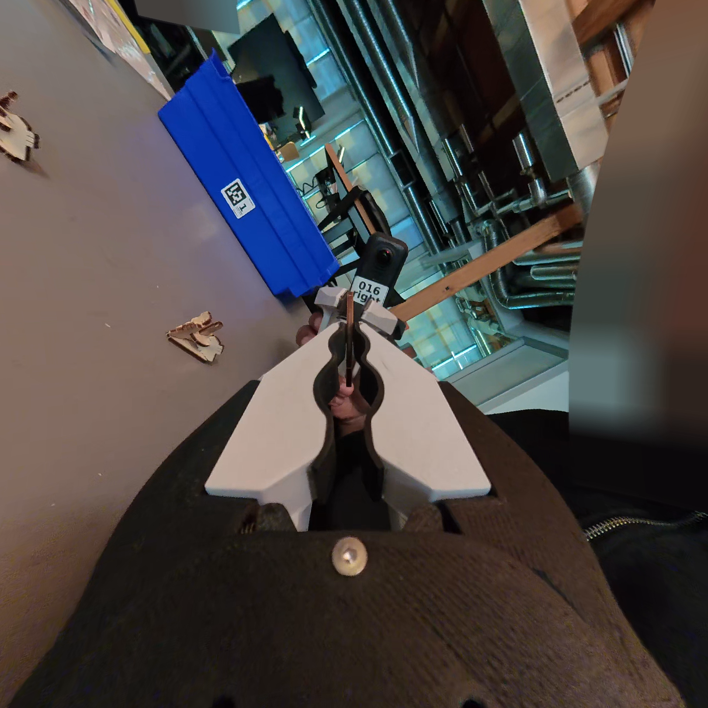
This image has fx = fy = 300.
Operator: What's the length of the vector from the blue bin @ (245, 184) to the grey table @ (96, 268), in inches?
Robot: 11.8in
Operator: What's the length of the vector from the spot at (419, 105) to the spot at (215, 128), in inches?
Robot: 198.1in
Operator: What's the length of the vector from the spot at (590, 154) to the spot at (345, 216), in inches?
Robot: 75.0in
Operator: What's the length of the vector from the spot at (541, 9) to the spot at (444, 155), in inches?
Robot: 96.0in
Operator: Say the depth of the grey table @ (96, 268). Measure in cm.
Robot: 15.0cm
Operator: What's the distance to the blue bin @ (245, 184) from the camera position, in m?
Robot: 0.389m
